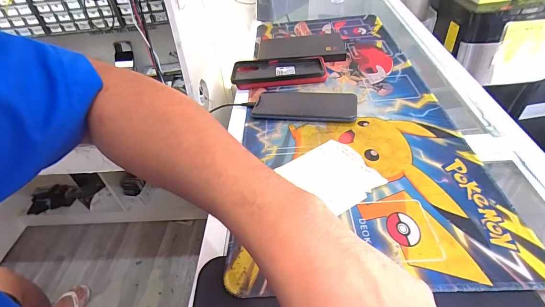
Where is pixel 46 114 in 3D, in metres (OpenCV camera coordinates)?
(-0.154, -0.026, 0.205)

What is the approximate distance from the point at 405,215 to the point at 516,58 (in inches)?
31.75

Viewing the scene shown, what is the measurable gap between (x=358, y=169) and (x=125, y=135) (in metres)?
0.262

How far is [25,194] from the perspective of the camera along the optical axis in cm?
163.2

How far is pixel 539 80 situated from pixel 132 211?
179.5cm

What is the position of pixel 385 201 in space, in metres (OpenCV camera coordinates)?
(0.126, 0.054, 0.337)

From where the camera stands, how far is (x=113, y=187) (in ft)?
5.067

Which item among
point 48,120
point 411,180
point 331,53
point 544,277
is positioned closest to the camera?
point 48,120

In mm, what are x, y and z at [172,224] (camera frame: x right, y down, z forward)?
(-541, 385, 1631)

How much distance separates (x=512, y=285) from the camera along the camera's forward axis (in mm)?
255

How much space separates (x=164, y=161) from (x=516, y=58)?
100.5cm

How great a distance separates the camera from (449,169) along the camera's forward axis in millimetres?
360

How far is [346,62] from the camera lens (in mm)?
582

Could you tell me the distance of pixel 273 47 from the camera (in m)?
0.668

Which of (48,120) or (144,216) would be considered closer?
(48,120)

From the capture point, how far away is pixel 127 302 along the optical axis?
4.467 ft

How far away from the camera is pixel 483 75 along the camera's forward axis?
898 millimetres

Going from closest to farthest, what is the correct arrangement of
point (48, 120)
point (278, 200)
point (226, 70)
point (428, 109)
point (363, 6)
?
point (278, 200) < point (48, 120) < point (428, 109) < point (363, 6) < point (226, 70)

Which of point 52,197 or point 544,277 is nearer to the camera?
point 544,277

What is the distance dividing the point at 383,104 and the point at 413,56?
2.364 feet

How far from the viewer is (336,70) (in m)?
0.567

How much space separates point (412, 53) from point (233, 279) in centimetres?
105.1

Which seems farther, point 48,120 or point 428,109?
point 428,109
